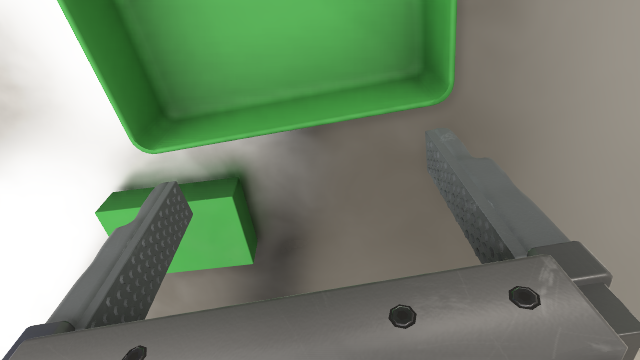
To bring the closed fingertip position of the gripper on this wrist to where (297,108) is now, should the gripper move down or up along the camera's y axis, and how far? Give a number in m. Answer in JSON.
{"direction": "up", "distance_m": 0.037}

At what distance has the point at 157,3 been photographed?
0.575ft

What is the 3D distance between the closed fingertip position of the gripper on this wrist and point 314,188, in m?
0.088

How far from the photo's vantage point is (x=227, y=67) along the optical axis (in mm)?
193

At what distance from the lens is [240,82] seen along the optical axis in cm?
19.8

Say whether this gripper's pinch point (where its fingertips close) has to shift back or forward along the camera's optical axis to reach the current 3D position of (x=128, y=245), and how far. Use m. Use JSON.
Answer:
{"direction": "back", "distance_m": 0.036}

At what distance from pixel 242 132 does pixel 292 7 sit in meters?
0.071

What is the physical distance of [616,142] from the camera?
0.229 m

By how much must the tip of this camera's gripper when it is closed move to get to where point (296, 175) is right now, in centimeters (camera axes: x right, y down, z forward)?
(-0.8, -0.1, 8.2)

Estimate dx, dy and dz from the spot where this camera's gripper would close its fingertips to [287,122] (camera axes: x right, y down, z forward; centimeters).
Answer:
(-0.8, -2.7, 1.7)

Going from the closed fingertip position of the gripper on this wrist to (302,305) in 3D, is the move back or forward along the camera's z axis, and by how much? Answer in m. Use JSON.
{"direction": "back", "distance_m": 0.088}

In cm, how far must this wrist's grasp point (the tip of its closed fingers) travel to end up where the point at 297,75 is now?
7.2

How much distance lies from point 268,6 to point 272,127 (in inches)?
2.54

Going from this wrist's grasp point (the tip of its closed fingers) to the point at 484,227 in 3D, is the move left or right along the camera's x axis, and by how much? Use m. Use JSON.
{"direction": "right", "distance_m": 0.054}

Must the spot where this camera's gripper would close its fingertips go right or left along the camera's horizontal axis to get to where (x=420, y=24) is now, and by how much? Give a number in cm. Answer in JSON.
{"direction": "right", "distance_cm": 6.2}

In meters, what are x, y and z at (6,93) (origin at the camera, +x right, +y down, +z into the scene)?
(-0.184, -0.051, 0.200)

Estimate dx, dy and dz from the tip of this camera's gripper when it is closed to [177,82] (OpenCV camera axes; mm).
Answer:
(-74, -54, 43)

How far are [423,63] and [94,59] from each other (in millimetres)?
163

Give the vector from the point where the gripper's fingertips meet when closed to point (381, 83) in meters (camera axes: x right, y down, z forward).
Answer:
(0.043, -0.053, 0.042)

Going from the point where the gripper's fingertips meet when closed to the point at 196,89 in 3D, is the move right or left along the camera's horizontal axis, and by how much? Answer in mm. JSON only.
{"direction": "left", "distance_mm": 64}
